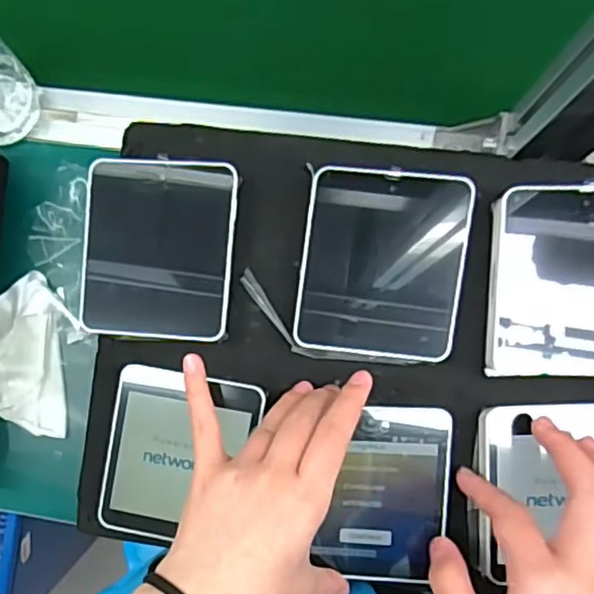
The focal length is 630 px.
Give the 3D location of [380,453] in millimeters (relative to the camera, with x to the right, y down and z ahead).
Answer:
(46, 88, 352)

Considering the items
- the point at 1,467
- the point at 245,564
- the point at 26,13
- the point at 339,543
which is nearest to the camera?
the point at 245,564

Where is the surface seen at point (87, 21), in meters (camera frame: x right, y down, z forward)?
(-0.177, -0.222, 0.564)

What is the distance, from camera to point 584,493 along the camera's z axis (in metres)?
0.310

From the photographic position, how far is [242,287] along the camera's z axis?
0.379 meters

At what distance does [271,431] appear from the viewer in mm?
322

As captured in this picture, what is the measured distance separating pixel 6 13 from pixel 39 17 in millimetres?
26

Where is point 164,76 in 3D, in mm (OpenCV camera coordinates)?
(-119, -186, 596)

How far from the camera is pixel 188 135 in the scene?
1.272ft

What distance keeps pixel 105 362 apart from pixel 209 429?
0.317 ft

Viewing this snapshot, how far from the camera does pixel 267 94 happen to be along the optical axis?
2.106ft

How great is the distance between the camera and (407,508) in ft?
1.144

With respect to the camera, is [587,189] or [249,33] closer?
[587,189]

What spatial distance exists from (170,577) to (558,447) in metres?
0.199

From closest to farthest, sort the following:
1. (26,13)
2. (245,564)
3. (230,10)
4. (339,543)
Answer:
(245,564) → (339,543) → (26,13) → (230,10)

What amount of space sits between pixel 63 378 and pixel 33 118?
203mm

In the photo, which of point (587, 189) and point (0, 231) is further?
point (0, 231)

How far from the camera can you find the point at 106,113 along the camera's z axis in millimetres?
530

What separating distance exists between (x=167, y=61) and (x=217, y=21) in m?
0.057

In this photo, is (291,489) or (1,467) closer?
(291,489)

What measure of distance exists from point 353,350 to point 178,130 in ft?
0.531

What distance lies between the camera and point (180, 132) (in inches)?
15.29

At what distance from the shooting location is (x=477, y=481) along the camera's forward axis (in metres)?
0.344
